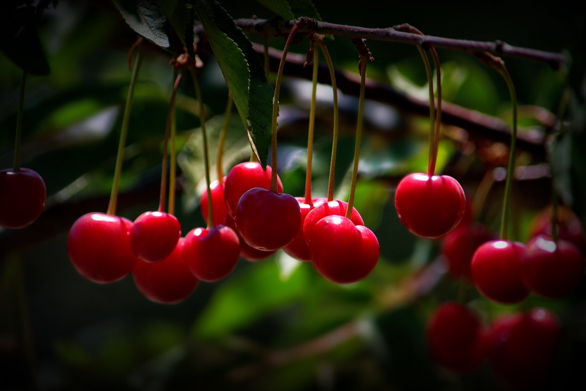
the red cherry at (x=429, y=204), width
A rough figure will do. Answer: 0.02 meters
From where this photo was taken, how far away is the long green stem at (x=512, y=158)? A rough figure will do. Answer: 0.24 meters
Could you tell me how long the long green stem at (x=512, y=158) is in the real world? A rough figure will do. Answer: 0.05 meters
